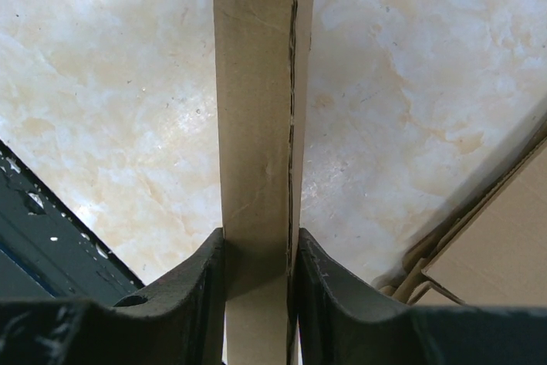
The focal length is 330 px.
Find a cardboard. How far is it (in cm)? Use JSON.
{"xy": [261, 26], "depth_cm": 9.8}
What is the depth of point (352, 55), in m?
0.23
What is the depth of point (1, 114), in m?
0.24
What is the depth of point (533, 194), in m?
0.22
